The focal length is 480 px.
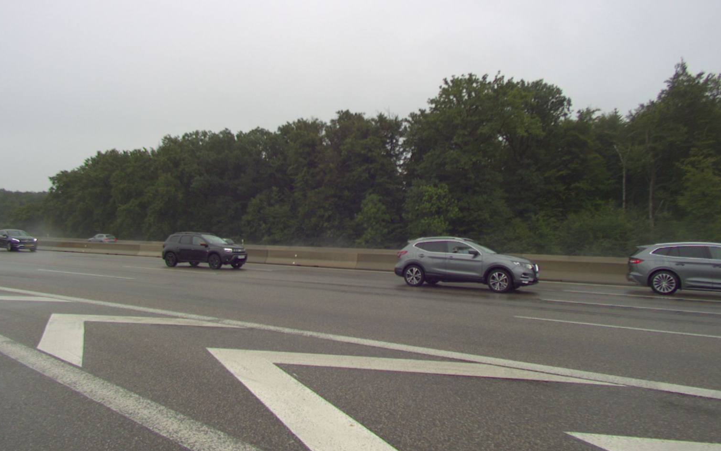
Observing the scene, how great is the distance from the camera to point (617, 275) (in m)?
15.9

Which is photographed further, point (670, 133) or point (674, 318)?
point (670, 133)

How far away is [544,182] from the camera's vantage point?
267 feet

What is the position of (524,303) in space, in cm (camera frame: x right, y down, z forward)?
(388, 179, 1168)

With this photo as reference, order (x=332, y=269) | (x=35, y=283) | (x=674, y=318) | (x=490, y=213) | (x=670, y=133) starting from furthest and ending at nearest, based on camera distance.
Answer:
(x=670, y=133) → (x=490, y=213) → (x=332, y=269) → (x=674, y=318) → (x=35, y=283)

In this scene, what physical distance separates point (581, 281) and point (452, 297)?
30.9ft

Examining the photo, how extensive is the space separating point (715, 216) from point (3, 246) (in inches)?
2903

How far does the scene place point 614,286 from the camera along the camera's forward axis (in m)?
17.6

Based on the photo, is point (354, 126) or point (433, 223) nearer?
point (433, 223)

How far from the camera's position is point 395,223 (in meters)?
76.3

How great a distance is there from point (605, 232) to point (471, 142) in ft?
70.7

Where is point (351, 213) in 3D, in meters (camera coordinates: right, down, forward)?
(-1.51, -1.93, 75.31)

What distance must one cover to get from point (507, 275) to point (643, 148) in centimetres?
6860

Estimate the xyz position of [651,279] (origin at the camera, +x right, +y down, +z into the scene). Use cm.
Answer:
(901, 162, 1557)

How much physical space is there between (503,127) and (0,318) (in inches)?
2651

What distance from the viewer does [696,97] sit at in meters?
69.7

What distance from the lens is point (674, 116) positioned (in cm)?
7241

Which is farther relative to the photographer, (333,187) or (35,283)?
(333,187)

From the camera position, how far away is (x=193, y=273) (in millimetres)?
19116

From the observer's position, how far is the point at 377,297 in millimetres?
11989

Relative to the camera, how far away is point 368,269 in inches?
941

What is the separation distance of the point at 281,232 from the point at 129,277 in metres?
60.9

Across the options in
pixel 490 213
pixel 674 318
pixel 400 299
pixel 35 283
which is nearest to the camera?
pixel 400 299
